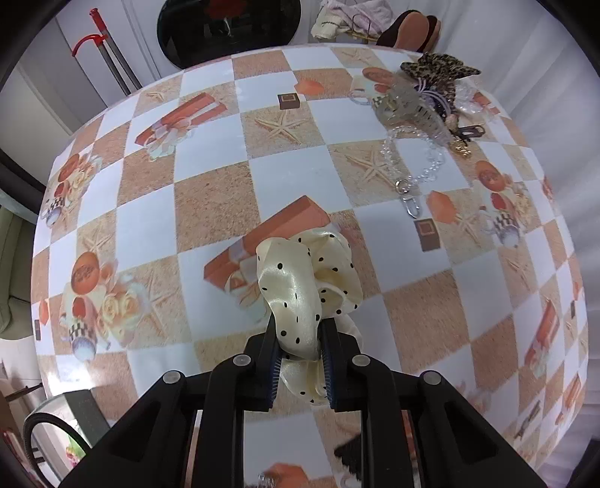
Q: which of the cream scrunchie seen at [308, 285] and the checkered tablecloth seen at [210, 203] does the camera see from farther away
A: That would be the checkered tablecloth.
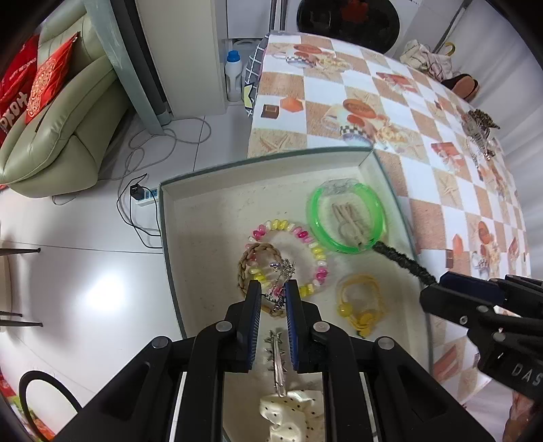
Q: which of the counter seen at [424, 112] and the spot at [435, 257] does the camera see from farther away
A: That would be the counter seen at [424, 112].
